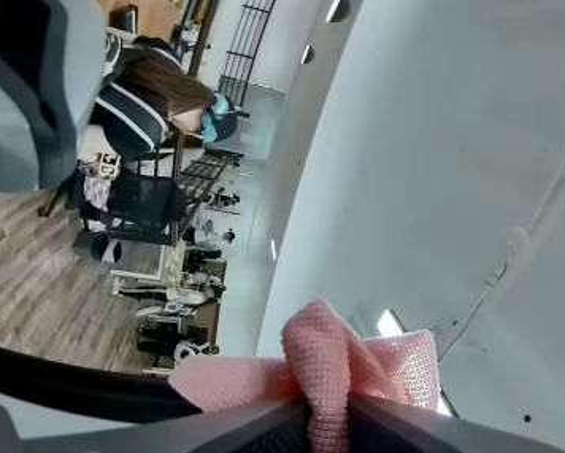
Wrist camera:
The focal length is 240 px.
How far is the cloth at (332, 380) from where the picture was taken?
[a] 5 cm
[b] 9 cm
b
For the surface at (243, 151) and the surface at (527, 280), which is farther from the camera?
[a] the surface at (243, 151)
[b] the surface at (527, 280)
a
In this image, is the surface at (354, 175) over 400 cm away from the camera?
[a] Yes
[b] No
b
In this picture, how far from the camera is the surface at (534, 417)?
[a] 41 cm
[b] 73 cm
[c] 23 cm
b
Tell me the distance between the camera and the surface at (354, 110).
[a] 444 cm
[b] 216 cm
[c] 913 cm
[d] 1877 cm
b
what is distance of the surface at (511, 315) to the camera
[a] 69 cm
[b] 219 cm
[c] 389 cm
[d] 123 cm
d
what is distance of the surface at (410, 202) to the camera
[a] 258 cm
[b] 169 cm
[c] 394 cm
a
